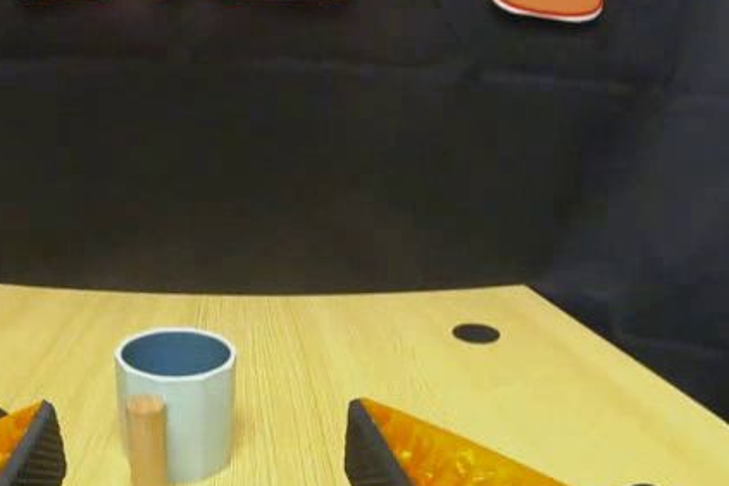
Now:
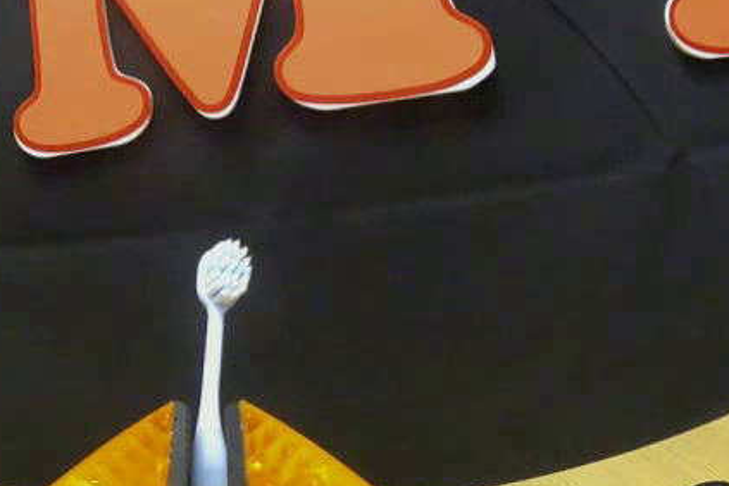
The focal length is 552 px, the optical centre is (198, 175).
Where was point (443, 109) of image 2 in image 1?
[313, 6]
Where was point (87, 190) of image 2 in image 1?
[59, 24]
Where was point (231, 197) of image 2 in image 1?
[162, 40]
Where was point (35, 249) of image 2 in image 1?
[11, 65]
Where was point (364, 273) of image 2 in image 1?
[239, 102]
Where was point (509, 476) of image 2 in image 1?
[327, 286]
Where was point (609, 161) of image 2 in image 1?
[419, 60]
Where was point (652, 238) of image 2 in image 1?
[444, 118]
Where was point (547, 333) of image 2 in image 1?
[359, 165]
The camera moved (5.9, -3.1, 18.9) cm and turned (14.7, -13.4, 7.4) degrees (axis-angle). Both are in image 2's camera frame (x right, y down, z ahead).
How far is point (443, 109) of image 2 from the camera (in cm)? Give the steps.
In image 1: (313, 6)
Lens distortion: too large to triangulate
Estimated depth ≈ 33.7 cm
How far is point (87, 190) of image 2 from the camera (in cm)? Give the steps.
In image 1: (59, 24)
Lens distortion: too large to triangulate
Estimated depth ≈ 40.8 cm
